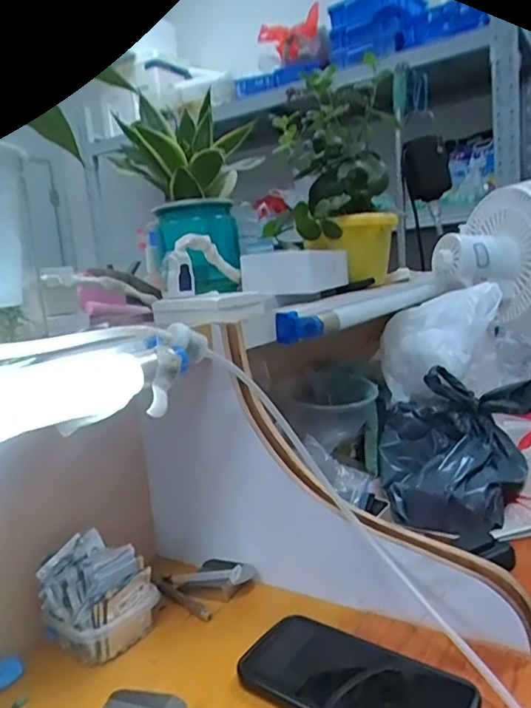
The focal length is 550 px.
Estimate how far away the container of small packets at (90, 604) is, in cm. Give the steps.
Opposite edges: (59, 548), (138, 641)
Real size ≈ 10.4 cm
Size in the image = √((138 - 59)² + (641 - 548)²) = 122 px
Distance from the camera = focal length · real size / size in the image = 550 · 10.4 / 122 = 46.9 cm
